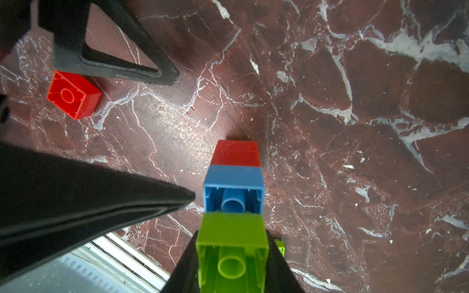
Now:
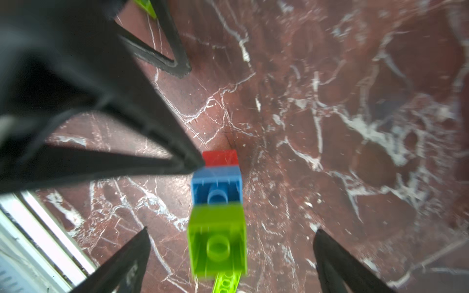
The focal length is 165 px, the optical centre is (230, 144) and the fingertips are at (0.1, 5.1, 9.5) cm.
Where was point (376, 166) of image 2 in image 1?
[443, 93]
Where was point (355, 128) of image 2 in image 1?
[397, 51]
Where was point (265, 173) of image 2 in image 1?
[285, 143]
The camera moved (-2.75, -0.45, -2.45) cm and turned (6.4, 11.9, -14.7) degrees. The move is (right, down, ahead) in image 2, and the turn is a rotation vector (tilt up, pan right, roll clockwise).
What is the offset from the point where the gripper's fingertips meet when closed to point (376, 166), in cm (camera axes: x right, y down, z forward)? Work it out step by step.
Same point in image 1: (443, 93)
Lens distortion: small
With the camera's turn undone = (443, 93) rotated by (-6.4, -11.9, 14.7) degrees = (371, 160)
Shift in y = 160 - 166 = -6 px, too small to triangulate
Estimated depth ≈ 21.3 cm
Right of the camera = (x - centre x) · depth / focal length = (376 - 230) · 21.3 / 165 = 18.8 cm
Down from the camera = (y - centre y) · depth / focal length = (166 - 144) · 21.3 / 165 = 2.8 cm
Offset = (right, down, depth) - fingertips = (18.8, 2.8, 21.3) - (0.1, 5.1, 9.5) = (18.7, -2.3, 11.8) cm
Between the fingers? no
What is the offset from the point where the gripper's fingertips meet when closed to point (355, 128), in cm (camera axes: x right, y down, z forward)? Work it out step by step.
Same point in image 1: (397, 51)
Lens distortion: small, but non-square pixels can throw off triangulation
Estimated depth ≈ 20.0 cm
Right of the camera = (x - centre x) · depth / focal length = (355 - 230) · 20.0 / 165 = 15.2 cm
Down from the camera = (y - centre y) · depth / focal length = (128 - 144) · 20.0 / 165 = -1.9 cm
Offset = (right, down, depth) - fingertips = (15.2, -1.9, 20.0) - (0.1, 5.1, 9.5) = (15.1, -7.0, 10.5) cm
Between the fingers? no
